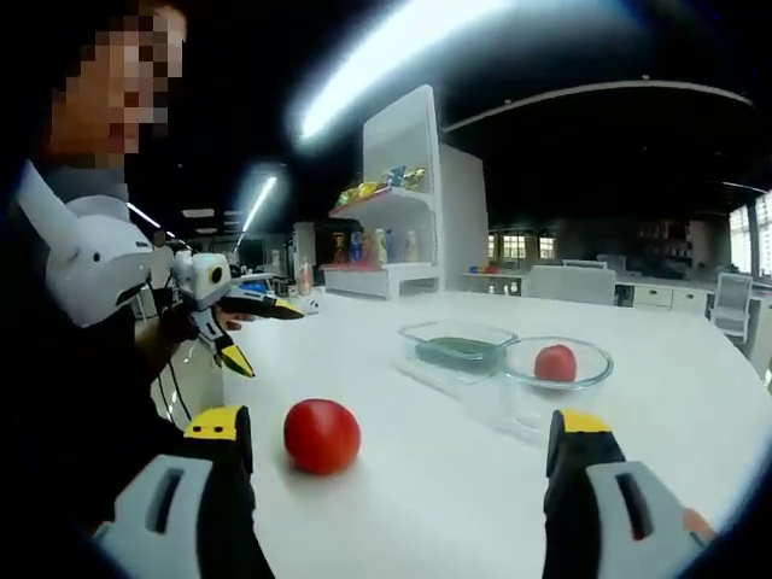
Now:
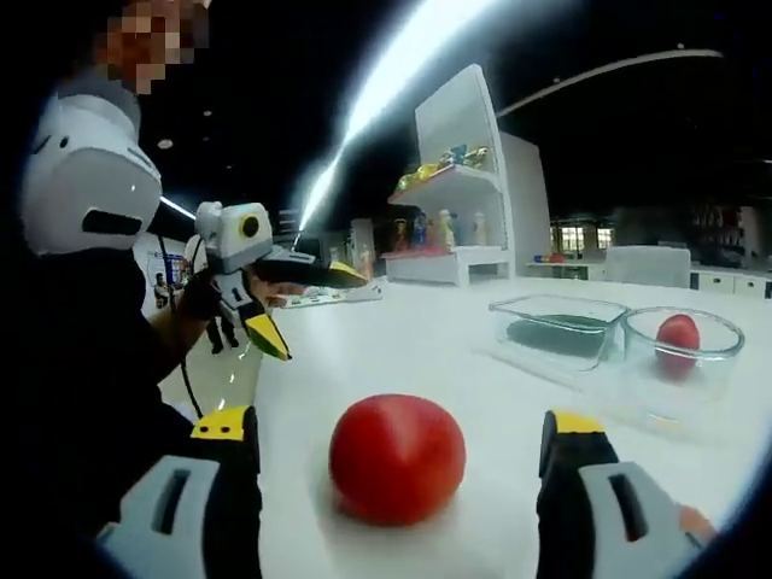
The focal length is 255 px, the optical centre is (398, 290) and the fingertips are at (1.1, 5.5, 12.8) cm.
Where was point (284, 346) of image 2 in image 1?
[249, 367]
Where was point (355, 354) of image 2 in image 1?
[295, 367]
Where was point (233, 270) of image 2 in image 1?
[205, 308]
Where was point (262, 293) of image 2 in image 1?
[223, 320]
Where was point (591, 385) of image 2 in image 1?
[474, 396]
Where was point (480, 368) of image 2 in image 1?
[386, 380]
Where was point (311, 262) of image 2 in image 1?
[262, 299]
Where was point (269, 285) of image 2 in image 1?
[229, 314]
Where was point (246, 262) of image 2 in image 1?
[214, 300]
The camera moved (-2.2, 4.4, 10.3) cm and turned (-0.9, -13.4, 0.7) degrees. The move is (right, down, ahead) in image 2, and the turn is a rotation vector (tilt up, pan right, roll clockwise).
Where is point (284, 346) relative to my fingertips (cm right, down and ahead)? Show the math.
Match in image 1: (249, 367)
Lens distortion: too large to triangulate
Depth by eye ≈ 19.0 cm
Right of the camera ≈ -9.3 cm
Down from the camera ≈ 4.6 cm
Offset = (right, down, depth) − fingertips = (-9.3, 4.6, 19.0) − (1.1, 5.5, 12.8) = (-10.4, -0.9, 6.2) cm
Between the fingers? no
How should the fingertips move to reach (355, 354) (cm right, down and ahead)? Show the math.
Match in image 1: (295, 367)
Lens distortion: small
Without the rotation = (295, 367) rotated by (0.9, 13.4, -0.7) degrees = (361, 359)
Disparity in x = 361 − 355 = 6 px, too small to triangulate
Depth by eye ≈ 37.3 cm
Right of the camera ≈ -6.5 cm
Down from the camera ≈ 9.6 cm
Offset = (right, down, depth) − fingertips = (-6.5, 9.6, 37.3) − (1.1, 5.5, 12.8) = (-7.6, 4.1, 24.5) cm
Between the fingers? no
